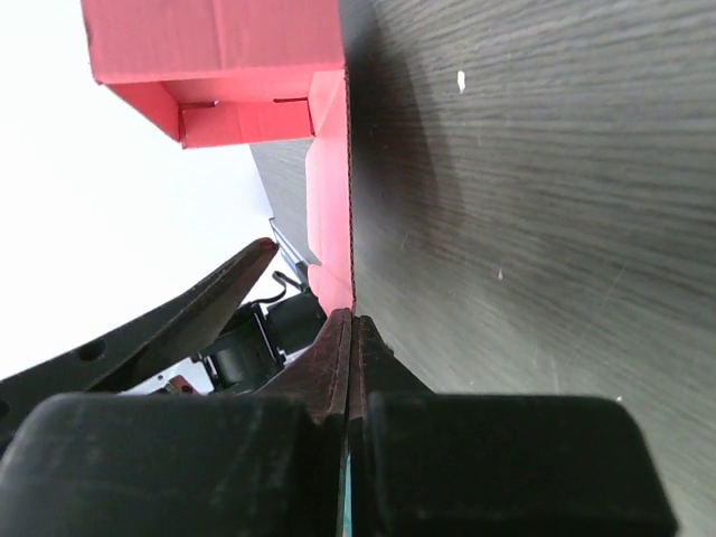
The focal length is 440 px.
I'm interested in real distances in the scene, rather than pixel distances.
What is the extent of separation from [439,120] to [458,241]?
0.149ft

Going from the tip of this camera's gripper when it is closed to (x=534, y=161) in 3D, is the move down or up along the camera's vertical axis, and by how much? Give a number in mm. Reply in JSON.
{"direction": "up", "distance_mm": 45}

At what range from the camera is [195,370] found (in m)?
0.438

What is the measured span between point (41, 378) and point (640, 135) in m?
0.186

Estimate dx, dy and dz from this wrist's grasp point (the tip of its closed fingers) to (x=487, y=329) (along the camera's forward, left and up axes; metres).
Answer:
(0.021, -0.052, -0.006)

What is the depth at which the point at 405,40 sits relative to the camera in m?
0.146

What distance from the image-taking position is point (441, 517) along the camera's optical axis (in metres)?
0.029

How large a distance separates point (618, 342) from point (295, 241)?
0.508 meters

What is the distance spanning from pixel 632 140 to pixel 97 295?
0.788 meters

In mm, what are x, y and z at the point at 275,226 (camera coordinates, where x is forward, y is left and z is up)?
(751, 144, 71)

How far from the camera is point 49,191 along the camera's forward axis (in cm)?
63.7

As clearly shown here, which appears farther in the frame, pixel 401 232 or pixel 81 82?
pixel 81 82

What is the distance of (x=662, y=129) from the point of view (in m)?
0.077

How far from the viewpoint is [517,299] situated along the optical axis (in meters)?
0.143

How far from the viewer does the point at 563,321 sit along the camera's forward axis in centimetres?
12.5

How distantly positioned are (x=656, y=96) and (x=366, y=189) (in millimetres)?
172

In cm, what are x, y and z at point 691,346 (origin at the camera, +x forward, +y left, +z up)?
(8.8, -6.8, -1.6)

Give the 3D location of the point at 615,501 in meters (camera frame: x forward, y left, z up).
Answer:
(0.030, -0.018, -0.016)

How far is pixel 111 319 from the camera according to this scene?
2.377 feet

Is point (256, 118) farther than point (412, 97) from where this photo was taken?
Yes

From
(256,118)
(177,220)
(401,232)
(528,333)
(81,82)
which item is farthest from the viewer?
(177,220)

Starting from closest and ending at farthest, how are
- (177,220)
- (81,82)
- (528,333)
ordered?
1. (528,333)
2. (81,82)
3. (177,220)

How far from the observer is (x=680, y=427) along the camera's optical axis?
9.9cm

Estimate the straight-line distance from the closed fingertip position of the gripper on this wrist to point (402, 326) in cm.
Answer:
13.3

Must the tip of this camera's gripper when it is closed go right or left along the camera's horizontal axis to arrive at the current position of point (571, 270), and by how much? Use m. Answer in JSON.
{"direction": "right", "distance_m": 0.058}

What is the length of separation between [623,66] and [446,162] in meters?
0.074

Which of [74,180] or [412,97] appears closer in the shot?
[412,97]
